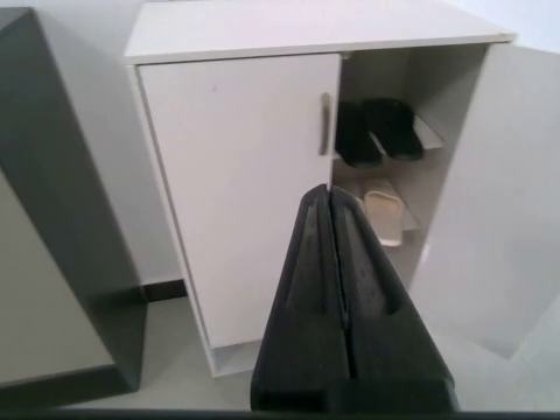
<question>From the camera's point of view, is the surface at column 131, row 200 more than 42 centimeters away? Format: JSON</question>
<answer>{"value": true}</answer>
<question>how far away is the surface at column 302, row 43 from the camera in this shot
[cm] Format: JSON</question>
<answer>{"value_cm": 44.3}</answer>
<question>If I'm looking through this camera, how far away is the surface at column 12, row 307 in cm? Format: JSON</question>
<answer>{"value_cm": 63.0}</answer>
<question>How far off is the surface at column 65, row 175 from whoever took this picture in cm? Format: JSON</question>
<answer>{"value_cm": 64.9}</answer>
